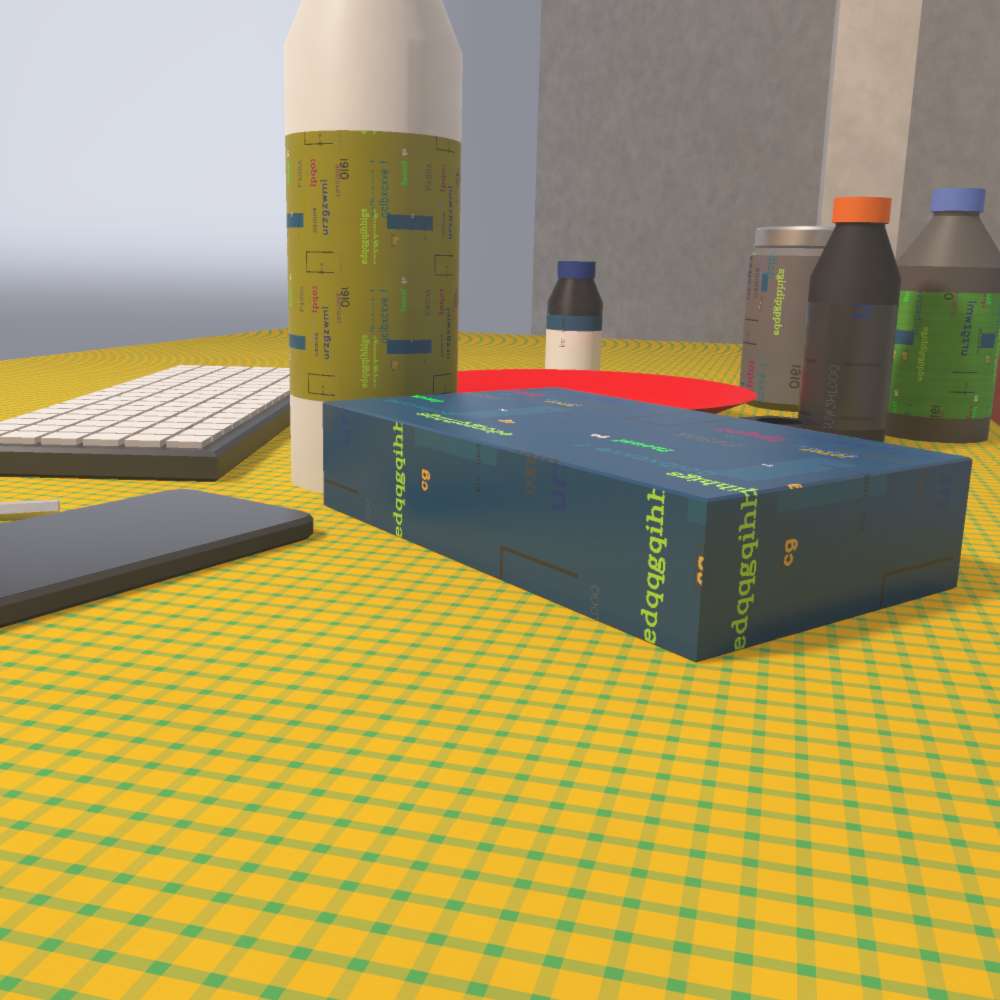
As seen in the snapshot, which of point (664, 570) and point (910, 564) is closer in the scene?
point (664, 570)

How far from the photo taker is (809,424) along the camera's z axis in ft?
1.833

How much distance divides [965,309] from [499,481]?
0.413 m

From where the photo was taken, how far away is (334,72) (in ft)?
1.375

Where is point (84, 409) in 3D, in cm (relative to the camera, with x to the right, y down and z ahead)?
(-22.4, -4.9, 56.9)

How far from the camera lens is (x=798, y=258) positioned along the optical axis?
73.6 centimetres

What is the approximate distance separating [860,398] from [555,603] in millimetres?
326

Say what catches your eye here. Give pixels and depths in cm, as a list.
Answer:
- bottle (852, 323): 56.8 cm

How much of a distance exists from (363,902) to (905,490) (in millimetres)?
215

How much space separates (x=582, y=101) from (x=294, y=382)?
568.4 cm

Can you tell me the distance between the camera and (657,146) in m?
5.311

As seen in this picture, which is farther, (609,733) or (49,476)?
(49,476)

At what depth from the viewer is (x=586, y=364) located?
2.732 ft

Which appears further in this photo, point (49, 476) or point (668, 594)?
point (49, 476)

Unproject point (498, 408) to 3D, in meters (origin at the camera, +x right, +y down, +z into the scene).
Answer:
(-0.001, -0.036, 0.417)

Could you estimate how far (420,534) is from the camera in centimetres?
37.5

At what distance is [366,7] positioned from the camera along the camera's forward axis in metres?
0.417

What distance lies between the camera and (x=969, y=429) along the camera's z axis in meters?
0.639
